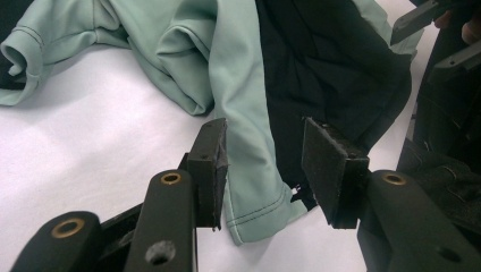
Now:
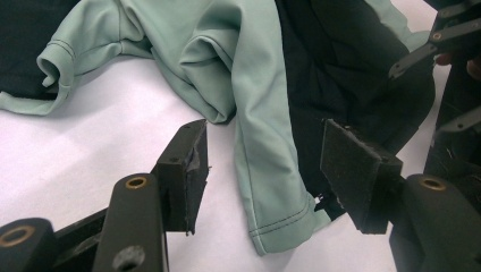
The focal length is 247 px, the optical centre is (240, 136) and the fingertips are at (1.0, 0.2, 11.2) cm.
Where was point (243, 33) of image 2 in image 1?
[219, 24]
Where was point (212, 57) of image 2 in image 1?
[190, 48]
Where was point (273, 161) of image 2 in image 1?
[250, 152]
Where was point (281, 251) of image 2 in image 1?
[257, 240]
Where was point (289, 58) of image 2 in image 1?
[267, 50]
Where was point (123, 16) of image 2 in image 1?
[96, 3]
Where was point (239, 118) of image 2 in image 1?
[217, 110]
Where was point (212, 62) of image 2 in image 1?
[190, 53]
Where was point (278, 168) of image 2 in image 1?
[254, 160]
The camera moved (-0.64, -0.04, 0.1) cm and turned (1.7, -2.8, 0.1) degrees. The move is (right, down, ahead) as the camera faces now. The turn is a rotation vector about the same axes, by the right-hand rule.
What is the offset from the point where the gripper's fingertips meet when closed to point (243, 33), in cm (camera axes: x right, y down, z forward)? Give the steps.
In image 1: (219, 24)
Lens distortion: small
Without the rotation = (219, 24) rotated by (-1.7, 2.8, -0.1) degrees = (231, 33)
Disparity in x = 231 - 243 = -12 px
Pixels from centre = 231 - 240 = -9 px
Depth = (focal length · move right - pixels from centre · move ahead) / disparity = (247 · (-0.64) - (-9) · 0.1) / (-12) = (-158.08 - (-0.9)) / (-12) = -157.18 / (-12) = 13.1 cm
Right of the camera = (x - centre x) · depth / focal length = (243 - 240) · 13.1 / 247 = 0.2 cm
Down from the camera = (y - centre y) · depth / focal length = (33 - 136) · 13.1 / 247 = -5.5 cm
From the fingertips = (right, down, depth) - fingertips = (0.2, -5.5, 13.1) - (1.0, 0.2, 11.2) = (-0.8, -5.7, 1.9) cm
Between the fingers? no
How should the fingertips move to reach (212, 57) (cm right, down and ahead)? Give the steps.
In image 1: (190, 48)
Lens distortion: small
Without the rotation = (190, 48) rotated by (-1.7, 2.8, -0.1) degrees = (203, 57)
Disparity in x = 203 - 212 = -9 px, too small to triangulate
Depth ≈ 16.4 cm
Right of the camera = (x - centre x) · depth / focal length = (212 - 240) · 16.4 / 247 = -1.9 cm
Down from the camera = (y - centre y) · depth / focal length = (57 - 136) · 16.4 / 247 = -5.2 cm
From the fingertips = (right, down, depth) - fingertips = (-1.9, -5.2, 16.4) - (1.0, 0.2, 11.2) = (-2.9, -5.4, 5.2) cm
Between the fingers? no
